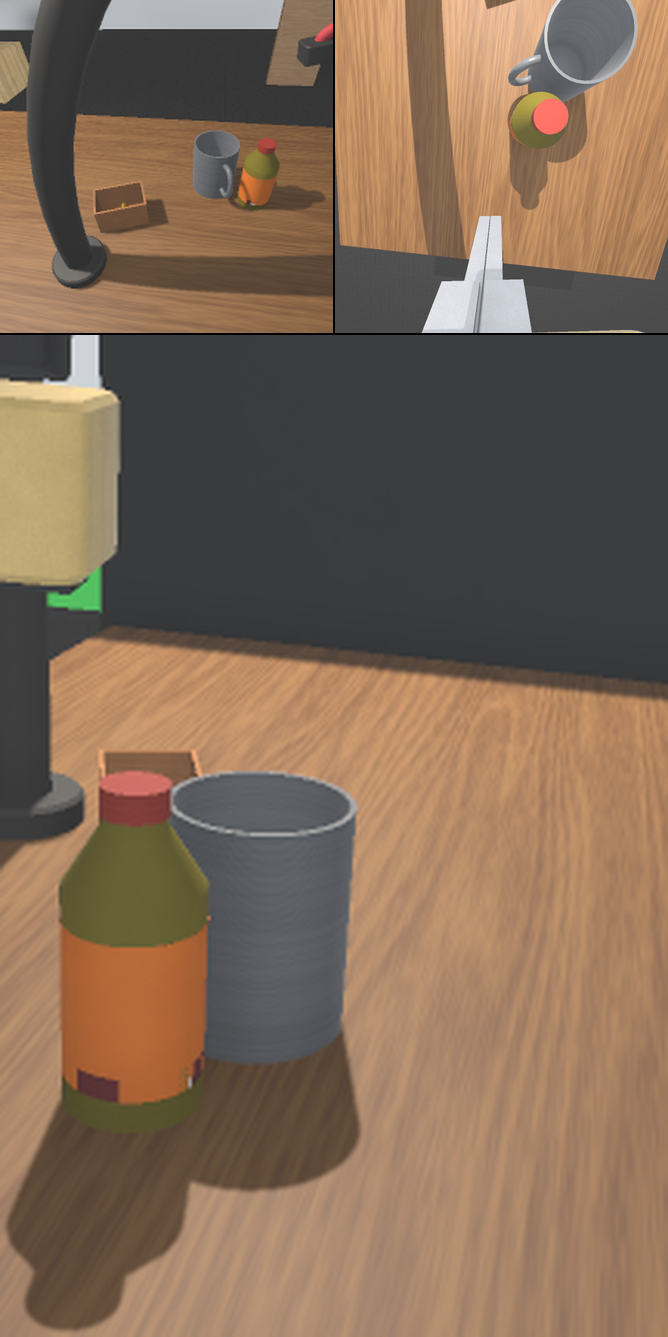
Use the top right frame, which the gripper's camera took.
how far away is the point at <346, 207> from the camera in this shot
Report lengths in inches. Around 12.7 inches
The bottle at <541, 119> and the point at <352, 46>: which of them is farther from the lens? The point at <352, 46>
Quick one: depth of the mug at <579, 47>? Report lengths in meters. Around 0.253 meters
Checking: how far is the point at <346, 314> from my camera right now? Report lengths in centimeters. Around 138.3 centimeters
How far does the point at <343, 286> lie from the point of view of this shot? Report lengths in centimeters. Around 133.8 centimeters
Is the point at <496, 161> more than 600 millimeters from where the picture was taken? No
